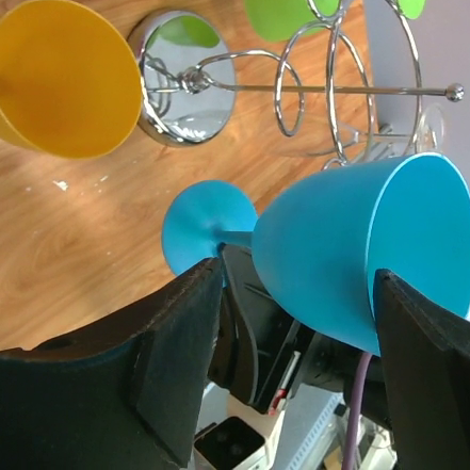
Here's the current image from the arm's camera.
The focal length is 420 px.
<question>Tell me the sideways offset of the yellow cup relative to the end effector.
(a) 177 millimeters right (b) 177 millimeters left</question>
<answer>(b) 177 millimeters left</answer>
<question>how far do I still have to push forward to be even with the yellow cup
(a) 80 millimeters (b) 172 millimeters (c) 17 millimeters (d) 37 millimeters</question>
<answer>(b) 172 millimeters</answer>
